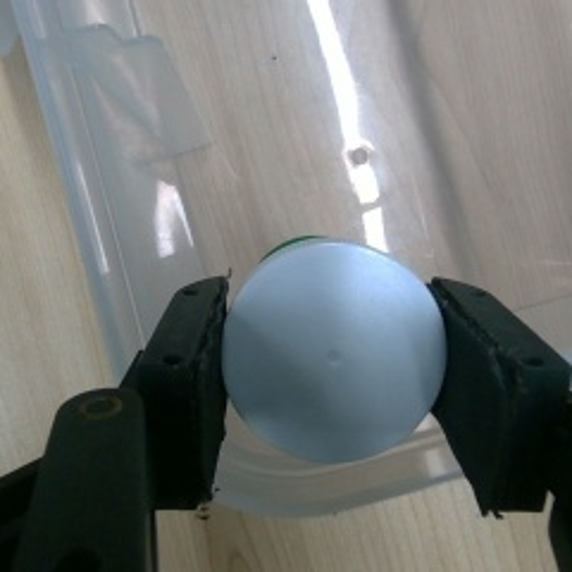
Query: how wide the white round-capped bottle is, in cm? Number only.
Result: 3.9
